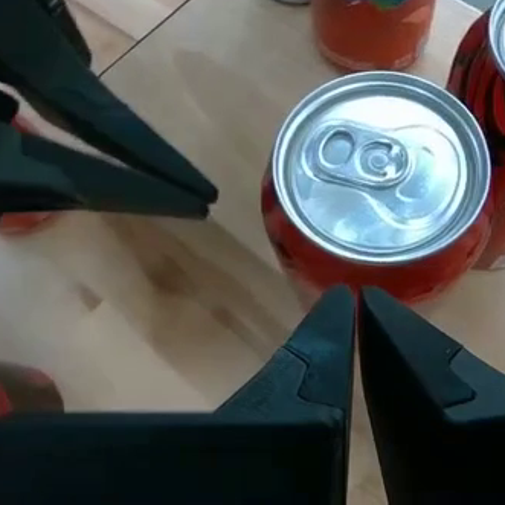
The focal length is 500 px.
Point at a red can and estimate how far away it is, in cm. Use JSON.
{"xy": [383, 170], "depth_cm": 12.4}
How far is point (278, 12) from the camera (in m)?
0.301
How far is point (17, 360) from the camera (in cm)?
27.8
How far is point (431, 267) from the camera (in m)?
0.120
